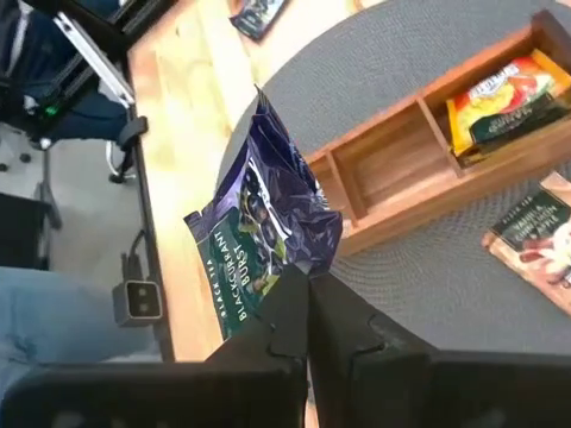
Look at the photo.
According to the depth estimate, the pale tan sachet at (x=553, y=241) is 254 millimetres from the camera.
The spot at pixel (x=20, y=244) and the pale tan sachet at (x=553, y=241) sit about 2460 millimetres from each other.
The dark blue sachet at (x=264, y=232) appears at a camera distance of 117 millimetres.
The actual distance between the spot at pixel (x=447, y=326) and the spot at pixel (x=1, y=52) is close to 1363 millimetres.
